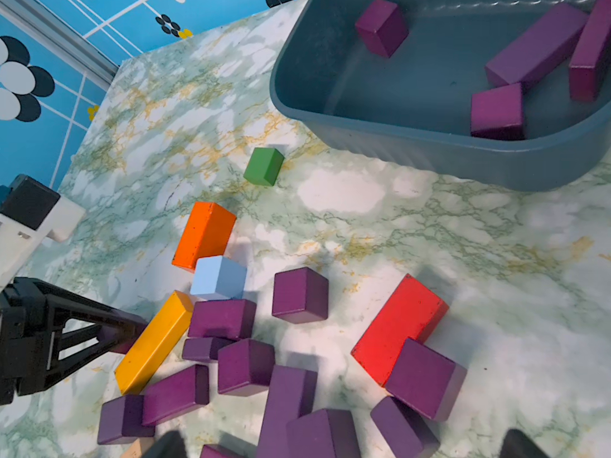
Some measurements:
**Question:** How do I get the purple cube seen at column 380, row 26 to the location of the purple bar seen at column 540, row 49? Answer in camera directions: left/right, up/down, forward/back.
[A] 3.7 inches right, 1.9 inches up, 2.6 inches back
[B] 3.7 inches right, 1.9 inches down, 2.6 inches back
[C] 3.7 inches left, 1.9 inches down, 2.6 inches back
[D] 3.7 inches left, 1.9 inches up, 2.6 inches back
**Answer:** [B] 3.7 inches right, 1.9 inches down, 2.6 inches back

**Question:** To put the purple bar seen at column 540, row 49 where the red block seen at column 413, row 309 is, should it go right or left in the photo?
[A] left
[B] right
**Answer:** [A] left

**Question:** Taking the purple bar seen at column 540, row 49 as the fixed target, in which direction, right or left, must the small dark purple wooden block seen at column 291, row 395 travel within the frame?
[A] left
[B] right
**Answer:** [B] right

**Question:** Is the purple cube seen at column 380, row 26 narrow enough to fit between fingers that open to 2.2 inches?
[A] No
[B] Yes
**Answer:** [B] Yes

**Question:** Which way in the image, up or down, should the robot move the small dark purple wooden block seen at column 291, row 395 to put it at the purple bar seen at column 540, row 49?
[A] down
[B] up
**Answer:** [B] up

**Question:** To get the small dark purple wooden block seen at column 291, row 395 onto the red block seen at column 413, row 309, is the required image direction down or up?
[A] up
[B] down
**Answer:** [A] up

